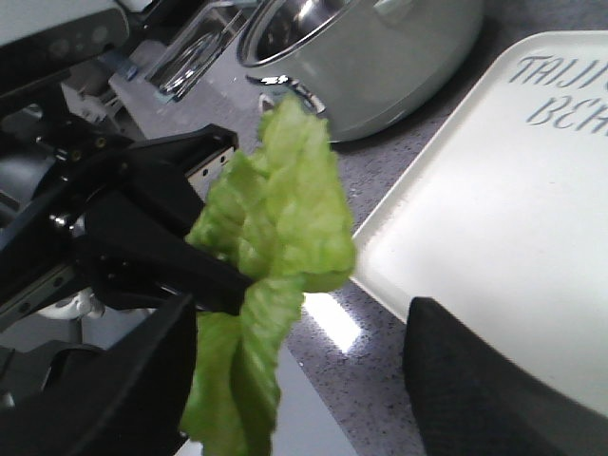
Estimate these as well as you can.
[INFO] distance from camera to the spot at (501,318): 28.5 centimeters
[INFO] farther of the spot at (399,390) and the spot at (378,222): the spot at (378,222)
[INFO] the spot at (519,123) distance from lens: 37.7 centimeters
[INFO] shallower of the spot at (17,416) and the spot at (418,256): the spot at (17,416)
[INFO] the spot at (298,369) camera distance: 37.7 centimeters
